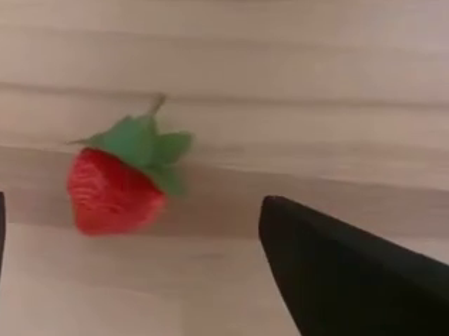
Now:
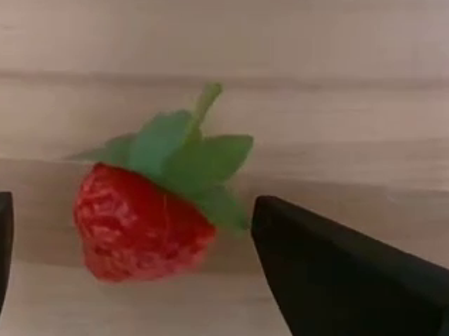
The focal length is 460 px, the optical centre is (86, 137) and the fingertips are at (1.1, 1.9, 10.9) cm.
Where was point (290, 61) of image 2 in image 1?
[227, 83]
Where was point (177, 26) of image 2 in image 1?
[147, 56]
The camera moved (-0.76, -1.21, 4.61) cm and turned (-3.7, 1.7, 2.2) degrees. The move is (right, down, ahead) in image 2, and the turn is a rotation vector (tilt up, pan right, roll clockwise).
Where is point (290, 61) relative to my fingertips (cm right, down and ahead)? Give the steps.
Same point in image 1: (227, 83)
Lens distortion: small
With the camera's turn undone = (227, 83) rotated by (3.7, -1.7, -2.2) degrees = (211, 48)
Disparity in x = 211 - 290 = -79 px
Pixels from centre = 211 - 86 = 125 px
Depth = (focal length × move right - pixels from centre × move ahead) / disparity = (460 × (-0.76) - 125 × 4.61) / (-79) = (-349.6 - 576.25) / (-79) = -925.85 / (-79) = 11.7 cm
Right of the camera = (x - centre x) × depth / focal length = (290 - 86) × 11.7 / 460 = 5.2 cm
Down from the camera = (y - centre y) × depth / focal length = (61 - 137) × 11.7 / 460 = -1.9 cm
Offset = (right, down, depth) - fingertips = (5.2, -1.9, 11.7) - (1.1, 1.9, 10.9) = (4.1, -3.8, 0.8) cm
Would closing now pinch that exact spot? no
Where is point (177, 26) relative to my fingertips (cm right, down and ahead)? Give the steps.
Same point in image 1: (147, 56)
Lens distortion: small
With the camera's turn undone = (147, 56) rotated by (3.7, -1.7, -2.2) degrees = (130, 23)
Disparity in x = 130 - 177 = -47 px
Pixels from centre = 130 - 86 = 44 px
Depth = (focal length × move right - pixels from centre × move ahead) / disparity = (460 × (-0.76) - 44 × 4.61) / (-47) = (-349.6 - 202.84) / (-47) = -552.44 / (-47) = 11.8 cm
Right of the camera = (x - centre x) × depth / focal length = (177 - 86) × 11.8 / 460 = 2.3 cm
Down from the camera = (y - centre y) × depth / focal length = (26 - 137) × 11.8 / 460 = -2.8 cm
Offset = (right, down, depth) - fingertips = (2.3, -2.8, 11.8) - (1.1, 1.9, 10.9) = (1.2, -4.7, 0.9) cm
Would closing now pinch that exact spot? no
